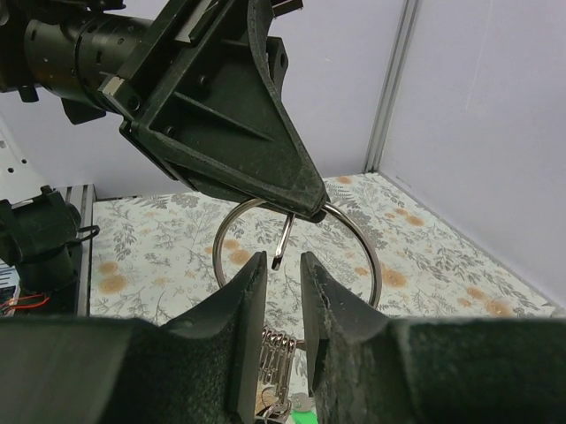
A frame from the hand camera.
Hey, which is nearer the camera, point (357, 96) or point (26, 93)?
point (26, 93)
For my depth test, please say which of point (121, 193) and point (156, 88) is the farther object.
point (121, 193)
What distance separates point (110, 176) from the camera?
754mm
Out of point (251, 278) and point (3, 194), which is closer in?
point (251, 278)
